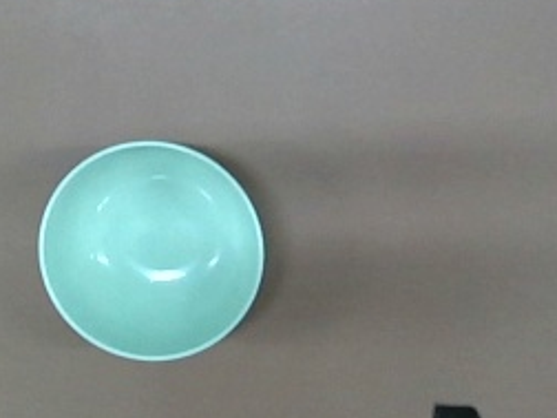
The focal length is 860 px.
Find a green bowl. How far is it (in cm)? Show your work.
Location: (153, 235)
Opposite edges: (40, 251), (261, 251)
Size in the image = 261 − 40 = 221 px
Actual size ≈ 13.4 cm
Depth = focal length × actual size / size in the image = 860 × 13.4 / 221 = 52.1 cm
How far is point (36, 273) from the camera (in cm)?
57.1
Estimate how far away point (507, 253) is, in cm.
55.5
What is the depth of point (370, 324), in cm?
56.5
